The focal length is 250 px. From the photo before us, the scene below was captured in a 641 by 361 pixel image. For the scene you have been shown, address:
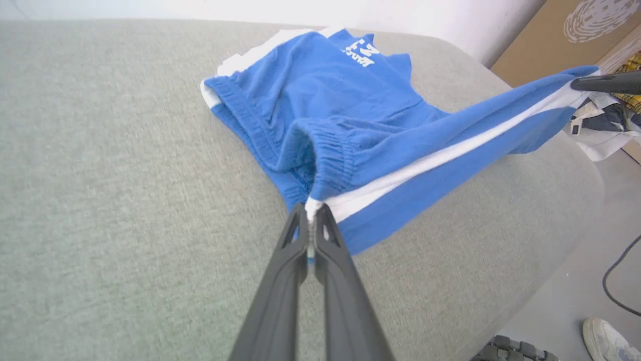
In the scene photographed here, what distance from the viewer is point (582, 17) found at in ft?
2.25

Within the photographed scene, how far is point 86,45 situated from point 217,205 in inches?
9.43

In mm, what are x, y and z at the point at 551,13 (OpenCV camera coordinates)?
(754, -580, 745)

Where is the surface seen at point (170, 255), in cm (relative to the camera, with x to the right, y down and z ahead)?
(-9.0, 3.8, 14.6)

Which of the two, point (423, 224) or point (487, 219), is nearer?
point (423, 224)

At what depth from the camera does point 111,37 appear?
0.25 meters

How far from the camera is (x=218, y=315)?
0.14 m

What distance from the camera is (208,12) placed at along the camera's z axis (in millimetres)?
429

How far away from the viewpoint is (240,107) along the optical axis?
0.21 metres

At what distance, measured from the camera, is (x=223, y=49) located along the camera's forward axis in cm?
28.9

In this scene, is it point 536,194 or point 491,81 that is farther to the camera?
point 491,81

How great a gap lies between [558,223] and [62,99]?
0.52 meters

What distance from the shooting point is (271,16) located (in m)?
0.48

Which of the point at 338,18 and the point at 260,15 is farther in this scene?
the point at 338,18

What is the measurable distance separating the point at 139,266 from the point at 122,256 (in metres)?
0.01

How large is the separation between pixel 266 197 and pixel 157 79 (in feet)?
0.52

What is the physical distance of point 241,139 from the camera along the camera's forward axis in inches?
8.16
